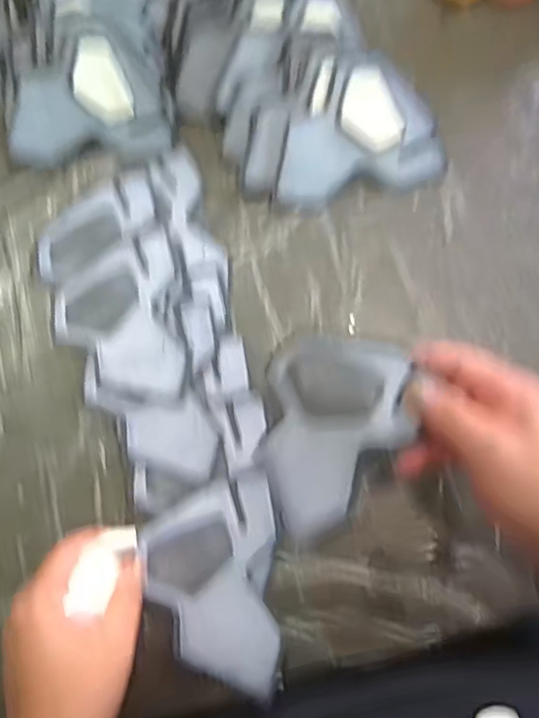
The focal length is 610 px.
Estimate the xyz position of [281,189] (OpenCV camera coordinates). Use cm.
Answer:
(0.7, -13.0, 45.0)

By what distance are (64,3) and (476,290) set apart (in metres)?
0.366

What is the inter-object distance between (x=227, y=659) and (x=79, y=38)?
1.427 ft

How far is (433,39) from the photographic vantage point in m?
0.481

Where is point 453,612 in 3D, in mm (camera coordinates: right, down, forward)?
(114, 157, 402)

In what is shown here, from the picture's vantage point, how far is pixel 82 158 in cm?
46.7

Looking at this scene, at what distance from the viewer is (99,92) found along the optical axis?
435mm

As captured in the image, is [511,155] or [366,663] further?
[511,155]

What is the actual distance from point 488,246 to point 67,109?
1.087 ft

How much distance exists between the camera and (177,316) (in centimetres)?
43.4

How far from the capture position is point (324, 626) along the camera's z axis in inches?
15.80

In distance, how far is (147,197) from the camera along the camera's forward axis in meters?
0.456

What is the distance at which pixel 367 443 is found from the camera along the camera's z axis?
1.227 feet

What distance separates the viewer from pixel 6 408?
0.434 m

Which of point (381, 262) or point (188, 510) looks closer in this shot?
point (188, 510)

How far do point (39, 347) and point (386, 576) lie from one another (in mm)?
288

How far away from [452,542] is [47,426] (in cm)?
28.7

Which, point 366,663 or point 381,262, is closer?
point 366,663

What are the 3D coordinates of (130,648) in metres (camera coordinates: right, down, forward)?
(-0.080, 0.162, 0.352)

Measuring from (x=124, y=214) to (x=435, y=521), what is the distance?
12.26 inches

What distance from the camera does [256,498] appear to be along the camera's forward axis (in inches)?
16.31
